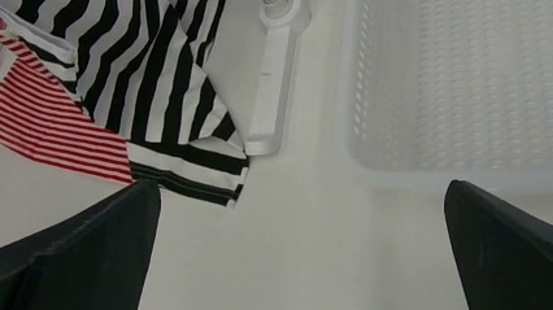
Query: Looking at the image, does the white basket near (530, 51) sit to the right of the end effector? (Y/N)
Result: Y
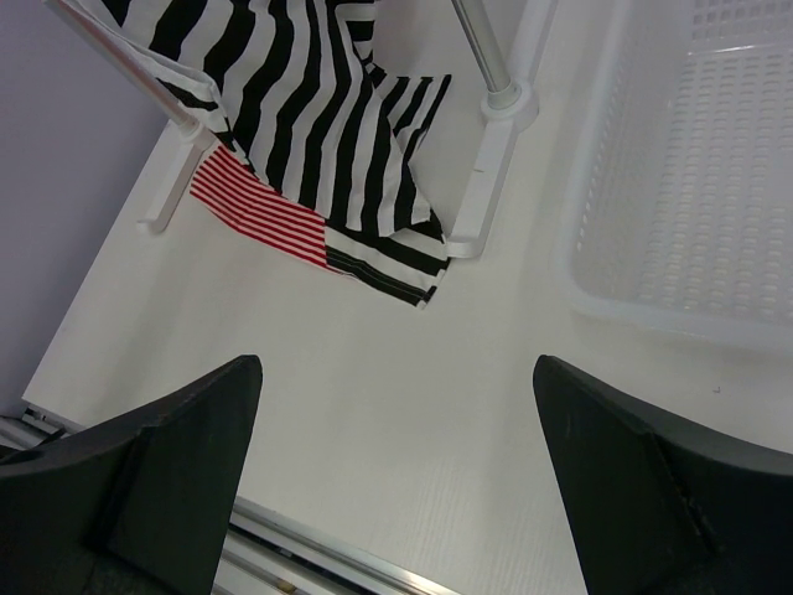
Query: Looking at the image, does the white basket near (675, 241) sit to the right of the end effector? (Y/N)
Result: Y
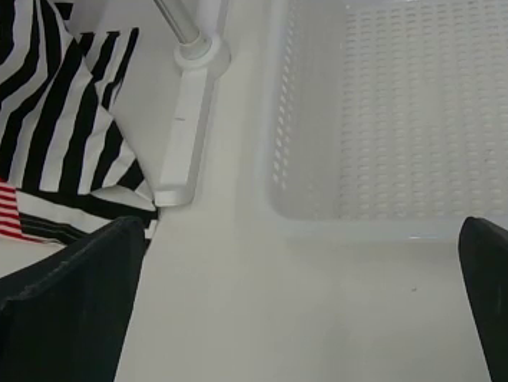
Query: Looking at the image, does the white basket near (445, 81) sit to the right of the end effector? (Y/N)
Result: Y
